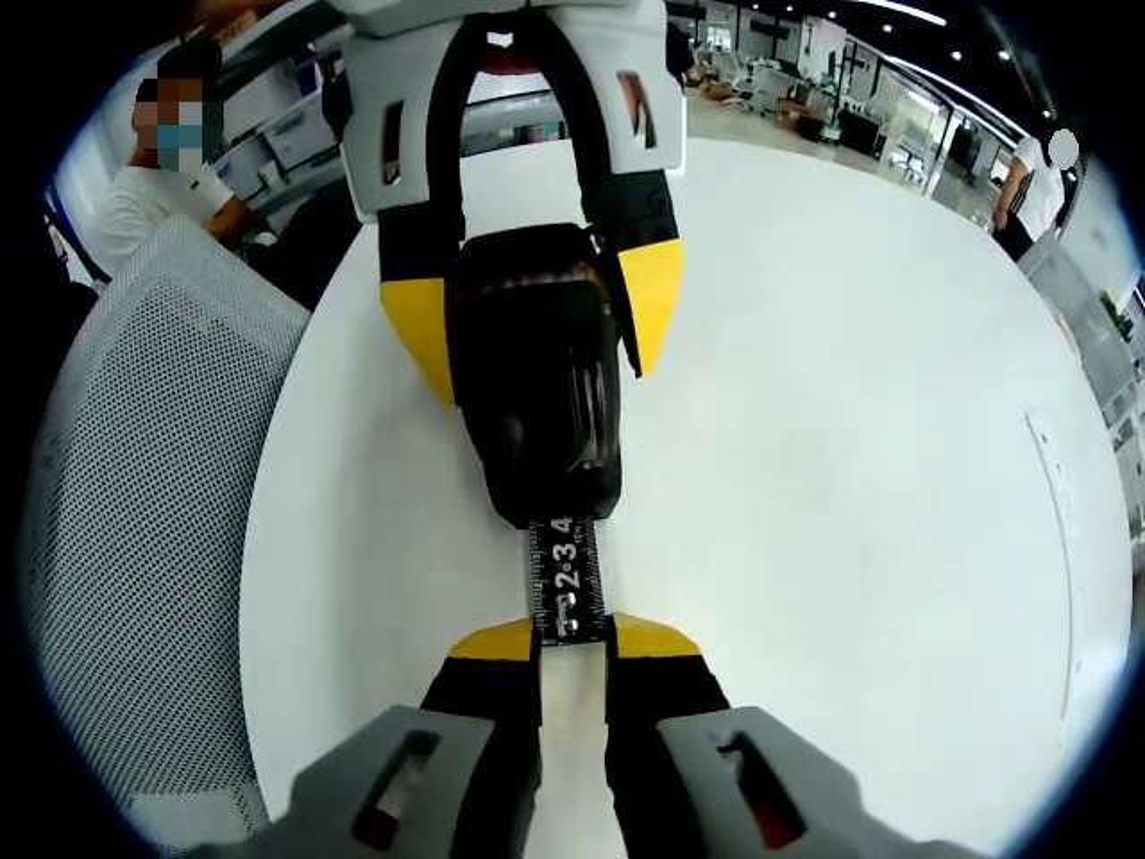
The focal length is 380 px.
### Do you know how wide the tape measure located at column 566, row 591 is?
2.2 cm

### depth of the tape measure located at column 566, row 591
11.3 cm

